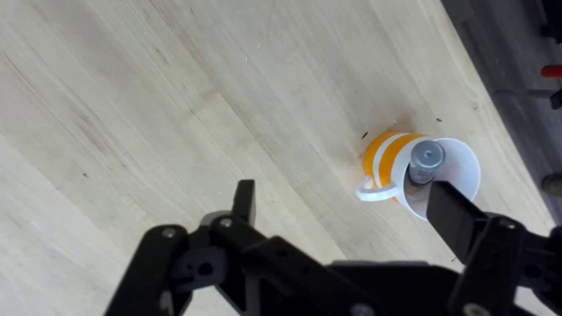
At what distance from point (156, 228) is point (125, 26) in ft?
0.79

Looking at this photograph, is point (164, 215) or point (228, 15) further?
point (164, 215)

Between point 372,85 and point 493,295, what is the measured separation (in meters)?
0.28

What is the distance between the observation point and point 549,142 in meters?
1.48

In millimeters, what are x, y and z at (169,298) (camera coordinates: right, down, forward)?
(-30, 36, 84)

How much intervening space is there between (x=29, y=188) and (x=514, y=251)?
35.3 centimetres

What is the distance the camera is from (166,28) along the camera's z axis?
0.28 metres

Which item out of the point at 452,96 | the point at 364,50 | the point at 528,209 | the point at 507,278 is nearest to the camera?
the point at 507,278

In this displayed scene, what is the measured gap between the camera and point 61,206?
0.972ft

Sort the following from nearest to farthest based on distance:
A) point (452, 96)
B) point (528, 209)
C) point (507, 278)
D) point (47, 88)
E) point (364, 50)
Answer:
1. point (507, 278)
2. point (47, 88)
3. point (364, 50)
4. point (452, 96)
5. point (528, 209)

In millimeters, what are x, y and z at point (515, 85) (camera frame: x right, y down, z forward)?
(1012, -322, 1404)

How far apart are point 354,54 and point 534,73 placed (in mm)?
1522

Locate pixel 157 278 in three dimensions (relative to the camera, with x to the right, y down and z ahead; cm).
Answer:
(-3.4, 3.2, 8.7)

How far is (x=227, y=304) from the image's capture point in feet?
1.12

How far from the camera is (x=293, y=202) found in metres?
0.34

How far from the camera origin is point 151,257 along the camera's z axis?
0.10 m

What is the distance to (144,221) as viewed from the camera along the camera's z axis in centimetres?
31.2

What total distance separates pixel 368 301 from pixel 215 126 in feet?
0.85

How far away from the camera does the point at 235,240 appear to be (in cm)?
10.5

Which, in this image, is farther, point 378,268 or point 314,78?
point 314,78

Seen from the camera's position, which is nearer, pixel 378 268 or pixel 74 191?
pixel 378 268

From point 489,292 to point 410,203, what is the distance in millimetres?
193

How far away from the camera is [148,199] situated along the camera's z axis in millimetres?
309
